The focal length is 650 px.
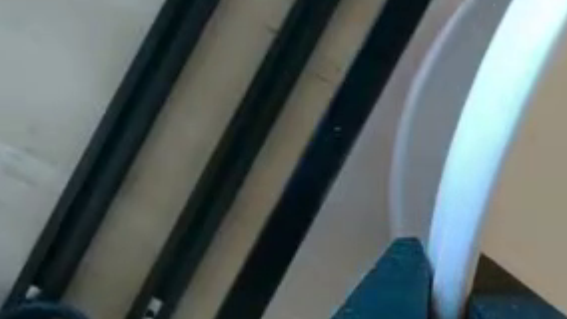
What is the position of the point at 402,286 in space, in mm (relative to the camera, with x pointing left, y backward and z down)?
(-16, -84, 17)

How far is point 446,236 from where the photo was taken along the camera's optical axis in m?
0.087

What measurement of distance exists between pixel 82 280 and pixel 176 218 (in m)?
0.057

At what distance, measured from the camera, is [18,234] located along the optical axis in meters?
0.354

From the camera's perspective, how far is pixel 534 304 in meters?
0.076

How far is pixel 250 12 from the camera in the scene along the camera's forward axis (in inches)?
13.73

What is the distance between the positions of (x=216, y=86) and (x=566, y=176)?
25.7cm

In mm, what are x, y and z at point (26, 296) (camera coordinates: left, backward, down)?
(126, -344, 68)

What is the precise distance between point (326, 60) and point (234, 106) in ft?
0.179

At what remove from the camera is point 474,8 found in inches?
7.04

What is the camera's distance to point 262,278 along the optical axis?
0.577 ft

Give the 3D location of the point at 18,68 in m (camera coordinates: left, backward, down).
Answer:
(0.133, -0.352, -0.046)

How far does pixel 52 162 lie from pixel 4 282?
0.216 ft

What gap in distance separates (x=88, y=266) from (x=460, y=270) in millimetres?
299

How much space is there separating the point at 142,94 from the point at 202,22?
4.8 centimetres

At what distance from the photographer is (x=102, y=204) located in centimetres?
34.7

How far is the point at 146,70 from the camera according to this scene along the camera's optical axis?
13.54 inches

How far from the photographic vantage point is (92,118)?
0.352 meters
